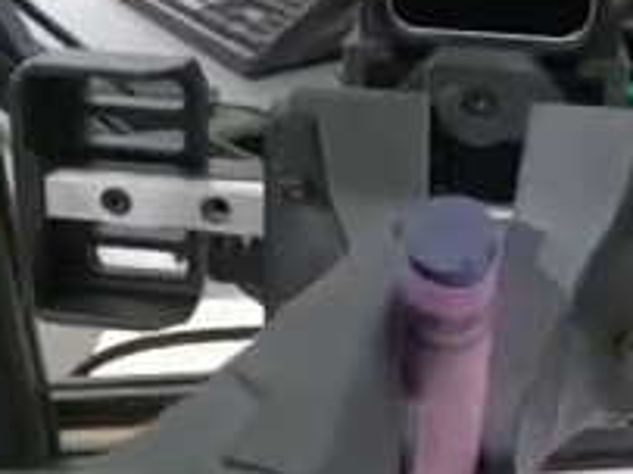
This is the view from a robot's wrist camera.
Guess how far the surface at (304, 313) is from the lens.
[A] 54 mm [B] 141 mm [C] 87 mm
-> C
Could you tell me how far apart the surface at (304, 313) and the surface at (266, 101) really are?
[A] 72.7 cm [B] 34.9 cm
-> A
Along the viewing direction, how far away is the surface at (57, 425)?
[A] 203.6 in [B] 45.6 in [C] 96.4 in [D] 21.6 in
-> D
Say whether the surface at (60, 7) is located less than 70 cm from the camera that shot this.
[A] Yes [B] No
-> B
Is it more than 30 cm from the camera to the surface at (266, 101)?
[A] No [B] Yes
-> B
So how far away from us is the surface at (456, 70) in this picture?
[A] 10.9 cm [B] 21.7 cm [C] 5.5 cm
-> B
